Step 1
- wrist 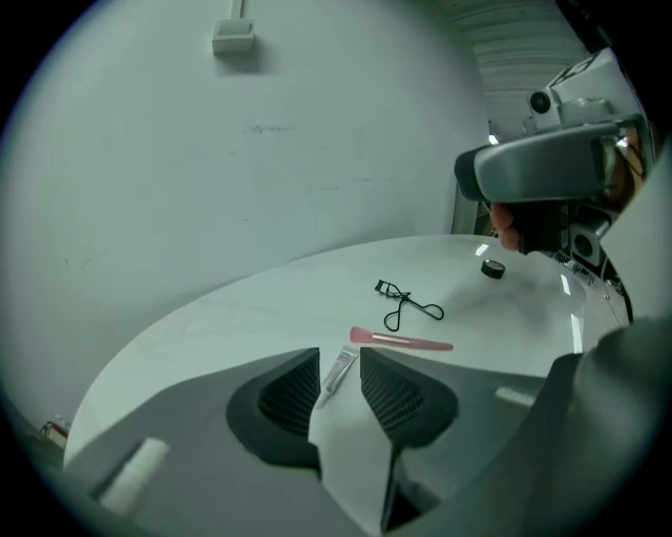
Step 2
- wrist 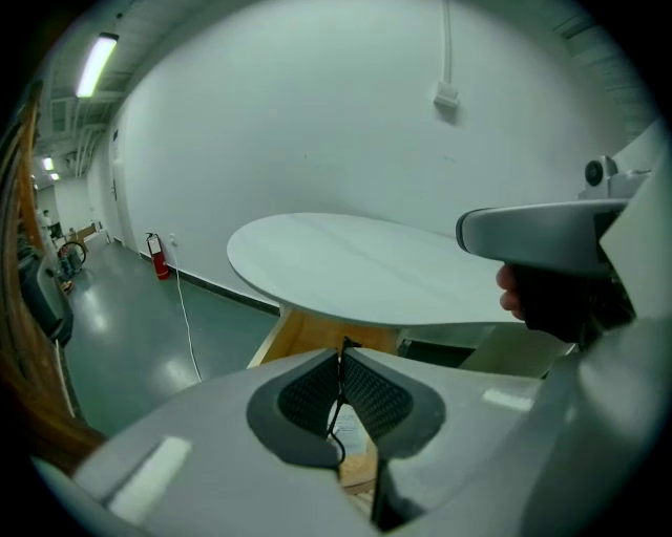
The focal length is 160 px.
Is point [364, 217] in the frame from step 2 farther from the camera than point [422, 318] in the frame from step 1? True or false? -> true
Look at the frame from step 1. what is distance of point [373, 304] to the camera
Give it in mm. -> 227 mm
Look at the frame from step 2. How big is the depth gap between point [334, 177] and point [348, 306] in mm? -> 447 mm
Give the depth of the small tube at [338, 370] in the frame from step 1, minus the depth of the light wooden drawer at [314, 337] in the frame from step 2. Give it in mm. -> -236 mm
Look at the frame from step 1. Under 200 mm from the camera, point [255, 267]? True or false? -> false
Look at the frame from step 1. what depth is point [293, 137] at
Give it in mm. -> 281 mm
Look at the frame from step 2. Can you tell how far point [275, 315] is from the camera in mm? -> 1058 mm
